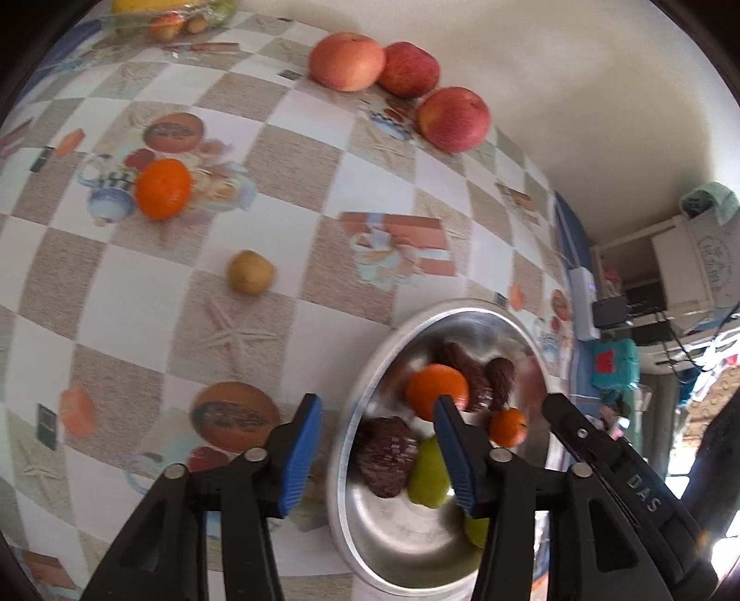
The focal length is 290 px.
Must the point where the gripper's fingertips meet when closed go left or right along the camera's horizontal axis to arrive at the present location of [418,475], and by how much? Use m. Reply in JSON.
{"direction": "right", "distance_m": 0.028}

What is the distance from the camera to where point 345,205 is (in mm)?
194

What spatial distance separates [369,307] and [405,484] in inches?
4.81

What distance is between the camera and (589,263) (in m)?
0.487

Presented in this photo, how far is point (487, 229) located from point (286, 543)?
32.4 cm

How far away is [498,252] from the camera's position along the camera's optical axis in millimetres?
270

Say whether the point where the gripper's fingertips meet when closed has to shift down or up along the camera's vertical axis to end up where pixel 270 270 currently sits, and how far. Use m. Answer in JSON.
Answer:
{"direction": "up", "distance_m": 0.065}

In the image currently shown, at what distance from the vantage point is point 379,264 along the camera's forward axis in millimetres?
202

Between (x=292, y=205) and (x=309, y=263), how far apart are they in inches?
1.75

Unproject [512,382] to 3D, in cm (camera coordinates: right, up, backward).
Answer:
(11.5, -4.8, -21.4)

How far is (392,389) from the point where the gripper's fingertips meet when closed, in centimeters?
6.3

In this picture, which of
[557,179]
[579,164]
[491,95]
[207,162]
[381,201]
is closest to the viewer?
[207,162]

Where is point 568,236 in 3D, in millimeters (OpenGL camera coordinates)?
(355, 162, -415)

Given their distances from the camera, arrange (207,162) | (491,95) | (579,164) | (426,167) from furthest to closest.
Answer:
(579,164), (491,95), (426,167), (207,162)

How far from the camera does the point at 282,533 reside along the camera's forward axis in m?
0.138

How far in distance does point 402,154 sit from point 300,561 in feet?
1.118

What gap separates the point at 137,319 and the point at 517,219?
1.306 ft

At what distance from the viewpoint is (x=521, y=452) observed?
24.6 cm

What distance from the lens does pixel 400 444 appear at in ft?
0.504

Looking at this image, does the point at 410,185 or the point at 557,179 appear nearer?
the point at 410,185

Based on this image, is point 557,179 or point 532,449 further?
point 557,179

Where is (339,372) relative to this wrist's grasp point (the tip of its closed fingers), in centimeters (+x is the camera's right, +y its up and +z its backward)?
(-2.2, 0.5, -4.7)

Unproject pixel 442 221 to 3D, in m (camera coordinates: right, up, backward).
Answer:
(0.060, 0.092, -0.235)

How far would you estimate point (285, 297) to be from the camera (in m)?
0.168

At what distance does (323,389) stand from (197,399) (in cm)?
7.7

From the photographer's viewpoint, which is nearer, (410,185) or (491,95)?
(410,185)

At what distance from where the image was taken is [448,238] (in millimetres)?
236
